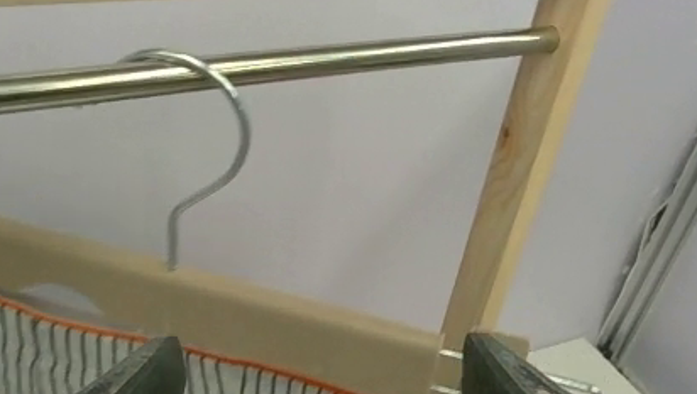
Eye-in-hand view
1. Check whether the distance from the camera to the point at <205, 166> is below 1 m.
Yes.
2. So how far is the point at <205, 166> from the point at <508, 161> in m?
0.37
3. Relative to the camera, is the point at <420, 305> farther off than the point at <640, 391>?
No.
4. camera to the point at <626, 344> longer than camera to the point at <508, 161>?
Yes.
5. What is the distance between the camera and the point at <332, 36> in m?
0.61
